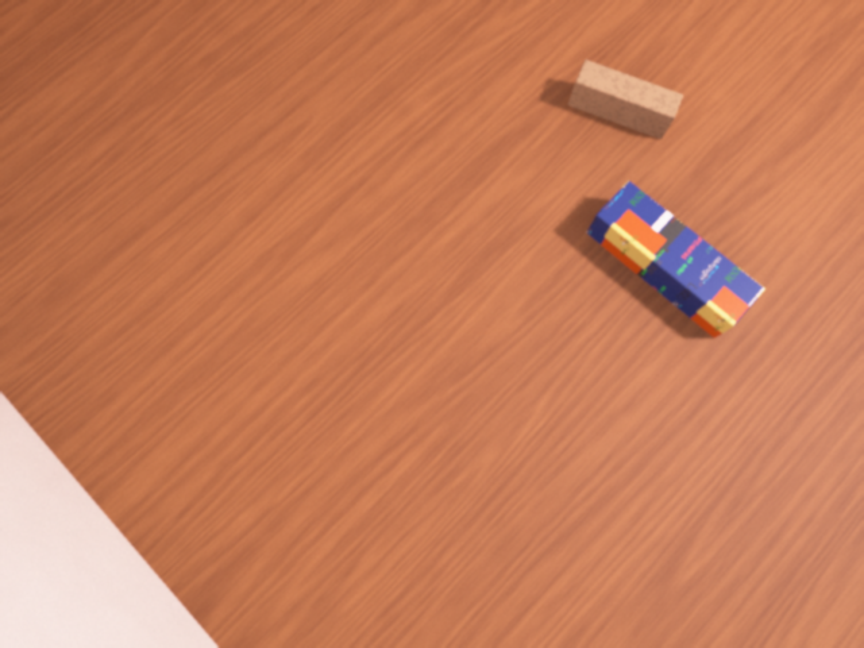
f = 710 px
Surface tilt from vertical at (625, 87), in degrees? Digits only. 90
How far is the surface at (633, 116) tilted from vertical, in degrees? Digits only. 0
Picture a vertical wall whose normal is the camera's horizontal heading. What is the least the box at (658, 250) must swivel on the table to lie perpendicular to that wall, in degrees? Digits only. 48
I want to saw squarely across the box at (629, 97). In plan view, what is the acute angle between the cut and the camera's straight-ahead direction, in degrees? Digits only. 23
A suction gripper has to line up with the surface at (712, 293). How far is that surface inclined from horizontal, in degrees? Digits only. 0
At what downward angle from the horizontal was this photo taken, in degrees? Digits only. 75
